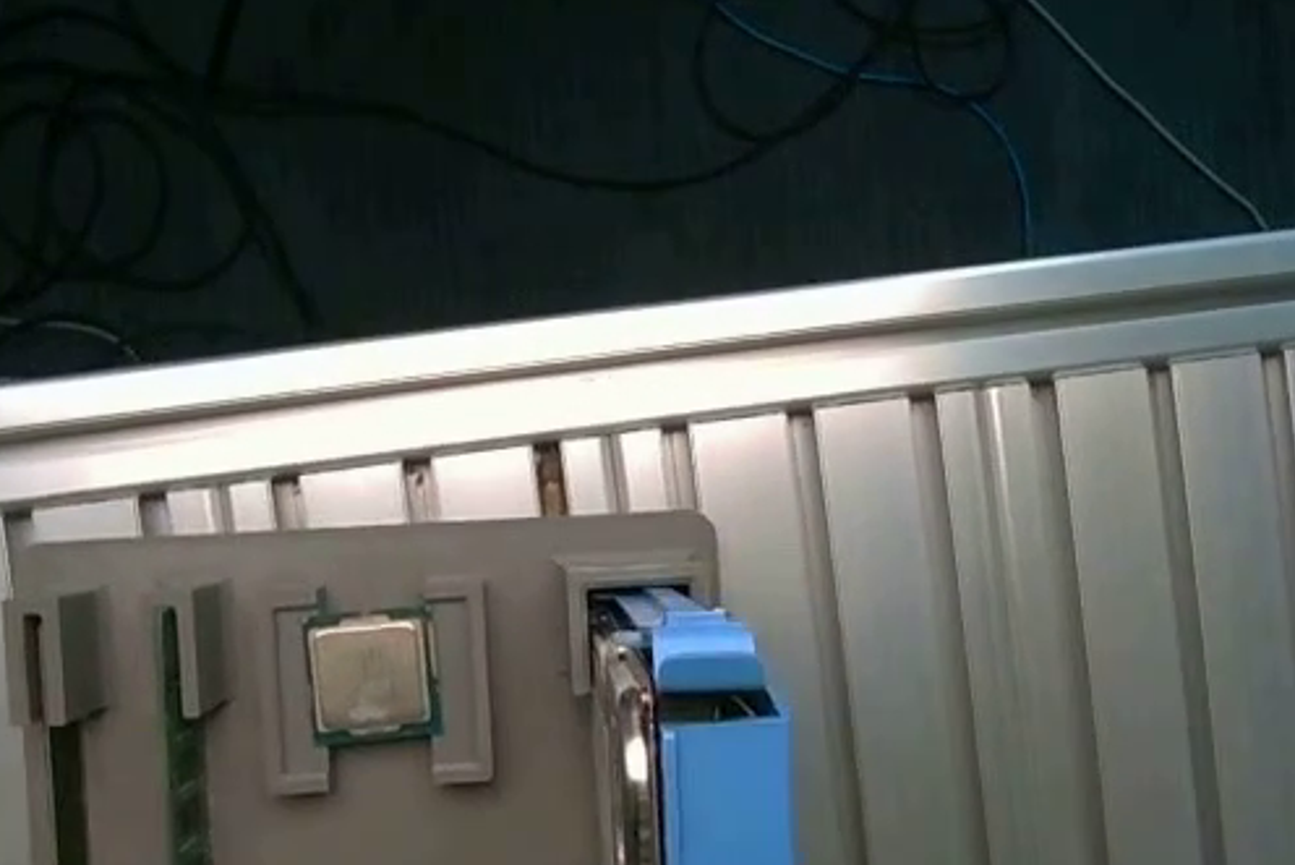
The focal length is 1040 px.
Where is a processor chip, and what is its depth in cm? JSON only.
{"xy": [366, 659], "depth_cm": 29.4}
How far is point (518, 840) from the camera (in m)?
0.31
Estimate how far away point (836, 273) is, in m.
1.21
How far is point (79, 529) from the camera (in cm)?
30.6
